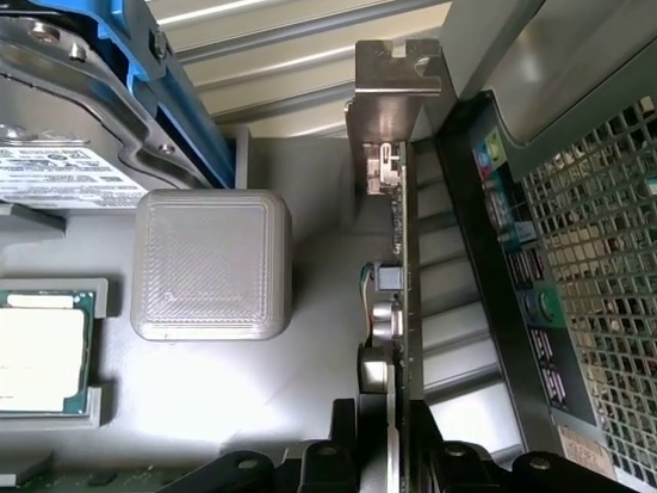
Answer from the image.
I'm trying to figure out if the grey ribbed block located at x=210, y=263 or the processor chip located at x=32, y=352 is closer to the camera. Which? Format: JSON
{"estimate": "grey ribbed block"}
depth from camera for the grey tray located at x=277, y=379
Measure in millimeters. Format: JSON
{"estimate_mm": 218}
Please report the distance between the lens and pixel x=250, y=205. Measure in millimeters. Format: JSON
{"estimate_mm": 82}
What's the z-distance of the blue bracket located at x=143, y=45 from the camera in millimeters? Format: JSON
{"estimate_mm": 96}
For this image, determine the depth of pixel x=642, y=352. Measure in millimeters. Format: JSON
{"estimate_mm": 132}
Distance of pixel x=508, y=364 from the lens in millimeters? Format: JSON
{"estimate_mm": 209}
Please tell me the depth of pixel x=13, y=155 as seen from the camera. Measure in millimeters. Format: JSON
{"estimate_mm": 125}
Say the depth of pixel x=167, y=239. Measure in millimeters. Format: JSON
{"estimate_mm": 83}
